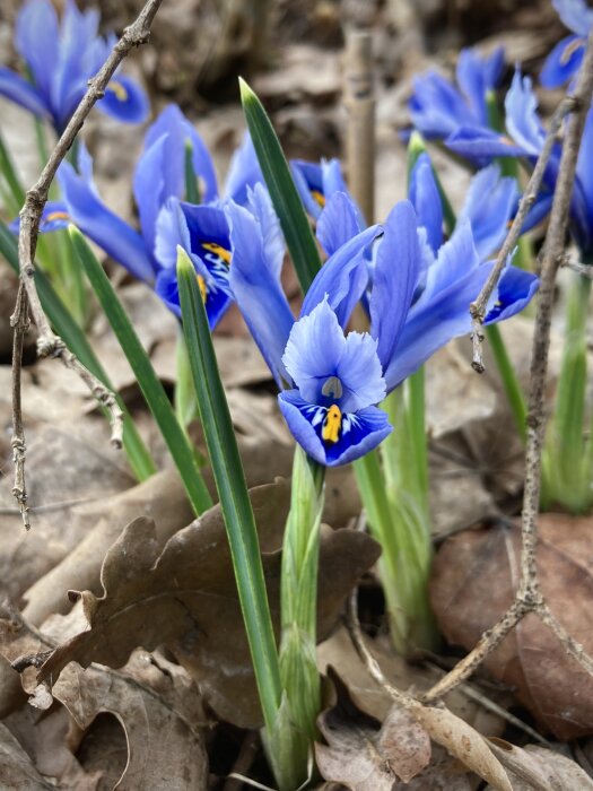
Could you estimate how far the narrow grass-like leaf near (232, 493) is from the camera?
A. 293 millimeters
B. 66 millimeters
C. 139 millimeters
A

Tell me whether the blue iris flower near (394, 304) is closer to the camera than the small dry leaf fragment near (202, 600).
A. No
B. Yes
B

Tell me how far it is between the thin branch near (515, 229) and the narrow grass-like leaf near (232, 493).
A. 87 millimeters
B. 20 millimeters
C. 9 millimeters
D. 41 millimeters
A

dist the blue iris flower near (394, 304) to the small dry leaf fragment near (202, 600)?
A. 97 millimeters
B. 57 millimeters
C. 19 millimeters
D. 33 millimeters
A

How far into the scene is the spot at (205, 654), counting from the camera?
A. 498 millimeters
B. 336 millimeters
B

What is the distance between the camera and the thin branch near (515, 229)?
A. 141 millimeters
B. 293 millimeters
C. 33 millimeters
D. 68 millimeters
B

